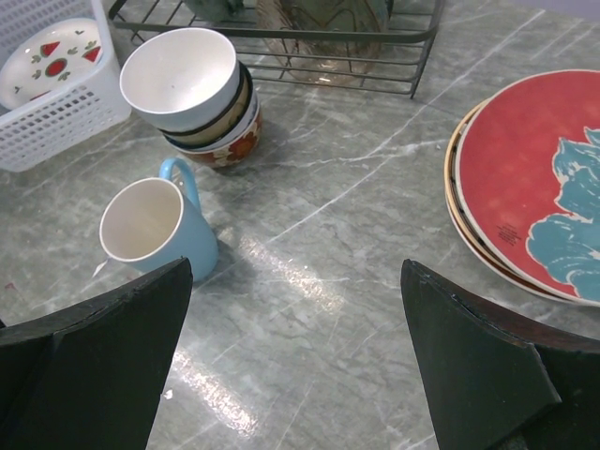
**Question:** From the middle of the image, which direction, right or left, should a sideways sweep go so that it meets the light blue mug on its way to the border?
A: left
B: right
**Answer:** A

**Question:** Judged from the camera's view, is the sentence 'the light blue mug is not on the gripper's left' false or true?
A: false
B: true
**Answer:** A

